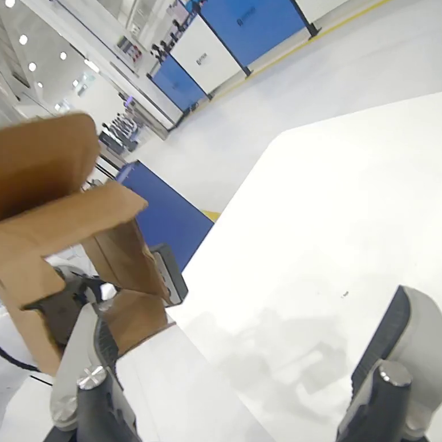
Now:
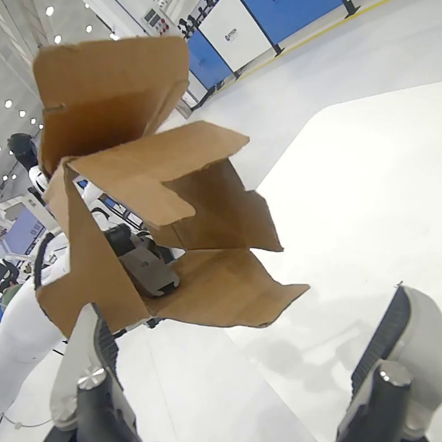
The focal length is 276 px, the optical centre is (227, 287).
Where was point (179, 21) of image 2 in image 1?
[152, 47]
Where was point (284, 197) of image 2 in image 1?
[250, 220]
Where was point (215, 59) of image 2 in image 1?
[188, 82]
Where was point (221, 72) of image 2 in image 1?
[195, 94]
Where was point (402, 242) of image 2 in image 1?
[352, 262]
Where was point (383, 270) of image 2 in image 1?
[336, 289]
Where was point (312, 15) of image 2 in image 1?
[278, 38]
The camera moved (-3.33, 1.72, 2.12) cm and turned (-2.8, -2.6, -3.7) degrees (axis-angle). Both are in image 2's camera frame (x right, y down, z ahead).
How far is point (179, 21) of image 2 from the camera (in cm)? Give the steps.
Match in image 1: (152, 47)
Lens distortion: too large to triangulate
Depth by eye ≈ 461.5 cm
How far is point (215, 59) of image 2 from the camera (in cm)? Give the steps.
Match in image 1: (188, 82)
Lens distortion: too large to triangulate
Depth by eye ≈ 472.6 cm
